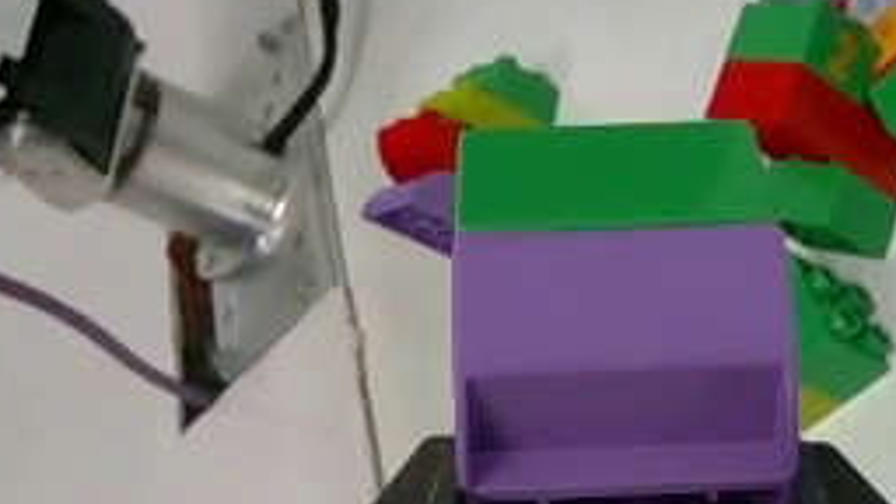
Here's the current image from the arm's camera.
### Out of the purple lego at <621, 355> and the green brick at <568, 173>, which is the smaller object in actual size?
the green brick

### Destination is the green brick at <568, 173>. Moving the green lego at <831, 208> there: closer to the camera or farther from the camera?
closer

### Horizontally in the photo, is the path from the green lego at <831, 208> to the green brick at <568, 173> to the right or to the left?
left

